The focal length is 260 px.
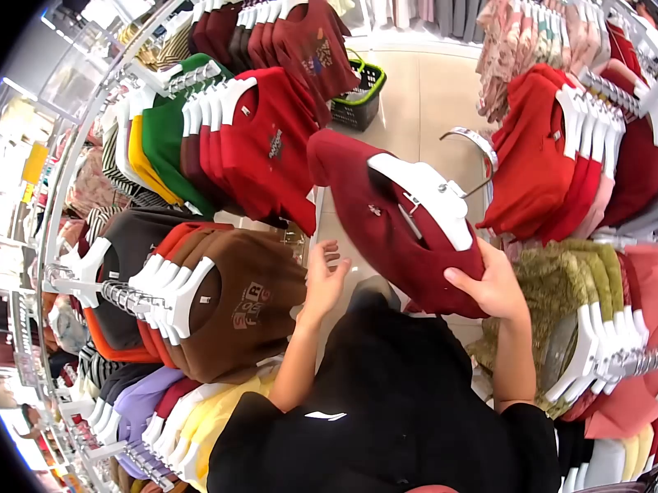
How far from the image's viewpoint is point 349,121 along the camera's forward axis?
62.32 inches

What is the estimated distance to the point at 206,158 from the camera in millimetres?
619

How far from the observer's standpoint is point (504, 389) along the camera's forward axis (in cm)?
31.3

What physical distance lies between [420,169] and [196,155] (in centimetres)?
64.9

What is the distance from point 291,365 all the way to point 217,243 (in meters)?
0.324

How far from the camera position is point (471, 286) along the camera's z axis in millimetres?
285

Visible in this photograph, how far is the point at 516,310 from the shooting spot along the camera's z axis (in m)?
0.261

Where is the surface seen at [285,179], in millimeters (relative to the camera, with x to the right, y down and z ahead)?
(-163, -244, 907)

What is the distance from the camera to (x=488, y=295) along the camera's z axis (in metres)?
0.270

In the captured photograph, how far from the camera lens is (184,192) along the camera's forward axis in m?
0.706

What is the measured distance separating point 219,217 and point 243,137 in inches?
47.27

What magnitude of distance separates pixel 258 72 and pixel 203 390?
0.949 metres

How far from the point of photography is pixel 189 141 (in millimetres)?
617

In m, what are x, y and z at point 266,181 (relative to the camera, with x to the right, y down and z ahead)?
(-0.201, -0.205, 0.776)

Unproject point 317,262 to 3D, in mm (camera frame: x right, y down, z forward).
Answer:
(-21, 29, 456)

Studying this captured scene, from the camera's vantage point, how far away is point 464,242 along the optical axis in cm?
27.2
